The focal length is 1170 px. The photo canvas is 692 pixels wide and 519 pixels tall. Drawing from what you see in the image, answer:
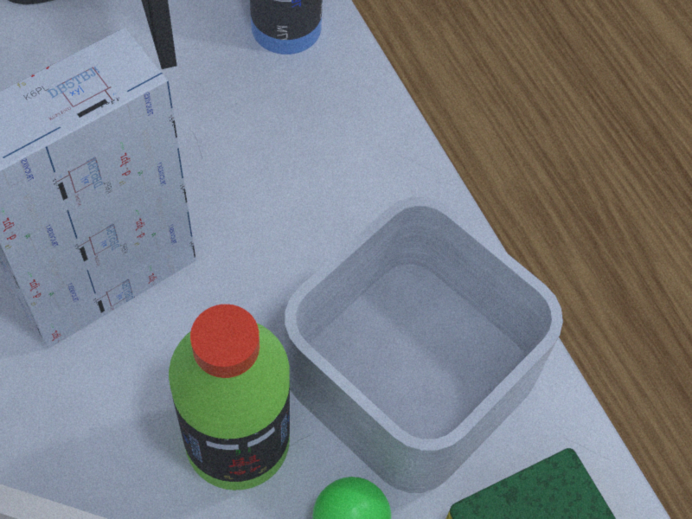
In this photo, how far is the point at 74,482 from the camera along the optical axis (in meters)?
0.618

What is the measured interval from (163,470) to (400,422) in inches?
5.09

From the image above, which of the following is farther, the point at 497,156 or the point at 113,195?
the point at 497,156

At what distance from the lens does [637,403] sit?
4.483 ft

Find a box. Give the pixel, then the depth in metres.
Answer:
(90, 186), 0.554 metres

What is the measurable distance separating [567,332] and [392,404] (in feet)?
2.626

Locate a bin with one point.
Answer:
[418,342]

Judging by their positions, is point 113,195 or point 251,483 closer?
point 113,195

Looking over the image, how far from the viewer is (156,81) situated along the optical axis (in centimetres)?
52.6

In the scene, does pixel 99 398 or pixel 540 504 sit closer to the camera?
pixel 540 504

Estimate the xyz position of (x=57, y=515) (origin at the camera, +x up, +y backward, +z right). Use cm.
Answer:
(-11.7, -53.4, -13.2)

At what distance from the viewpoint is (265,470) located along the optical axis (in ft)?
1.991

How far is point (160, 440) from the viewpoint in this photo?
0.630 m

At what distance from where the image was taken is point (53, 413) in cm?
63.5

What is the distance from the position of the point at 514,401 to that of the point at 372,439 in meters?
0.083

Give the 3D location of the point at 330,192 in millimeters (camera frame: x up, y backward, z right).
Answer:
(41, -708, -9)

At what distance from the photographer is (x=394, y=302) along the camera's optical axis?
67.2cm

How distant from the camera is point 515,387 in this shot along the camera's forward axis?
0.588 m

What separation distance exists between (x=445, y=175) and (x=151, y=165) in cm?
21.2
